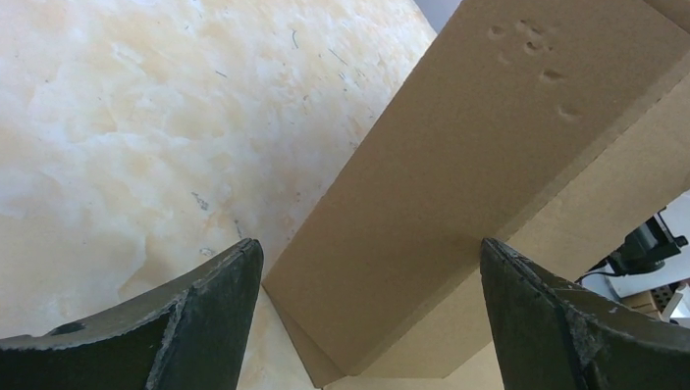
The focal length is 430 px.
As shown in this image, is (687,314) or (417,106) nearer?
(417,106)

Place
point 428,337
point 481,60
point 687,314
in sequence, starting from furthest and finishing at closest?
point 687,314 → point 428,337 → point 481,60

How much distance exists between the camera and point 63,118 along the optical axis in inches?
6.92

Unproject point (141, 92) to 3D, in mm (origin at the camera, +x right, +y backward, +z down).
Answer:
(-98, -209, -50)

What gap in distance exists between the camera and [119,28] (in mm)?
216

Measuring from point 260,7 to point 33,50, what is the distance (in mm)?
178

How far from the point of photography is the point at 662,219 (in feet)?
1.513

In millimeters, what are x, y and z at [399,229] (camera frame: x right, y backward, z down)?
(22, -164, 13)

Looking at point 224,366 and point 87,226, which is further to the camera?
point 87,226

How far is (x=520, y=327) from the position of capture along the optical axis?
104 mm

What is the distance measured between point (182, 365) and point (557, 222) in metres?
0.129

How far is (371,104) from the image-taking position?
0.392 metres

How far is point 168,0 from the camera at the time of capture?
0.252 metres

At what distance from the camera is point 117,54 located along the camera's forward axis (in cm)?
20.9

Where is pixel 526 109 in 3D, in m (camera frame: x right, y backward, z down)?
(0.057, -0.130, -0.027)

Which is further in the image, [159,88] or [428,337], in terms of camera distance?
[159,88]

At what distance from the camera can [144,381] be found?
0.075m

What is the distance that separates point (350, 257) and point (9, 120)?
0.452 ft

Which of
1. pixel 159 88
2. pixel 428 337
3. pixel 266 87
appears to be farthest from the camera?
pixel 266 87

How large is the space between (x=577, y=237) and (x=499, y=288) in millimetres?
69

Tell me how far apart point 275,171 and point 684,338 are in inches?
8.54

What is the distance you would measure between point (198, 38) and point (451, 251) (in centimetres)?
19.8

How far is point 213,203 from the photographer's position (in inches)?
8.33
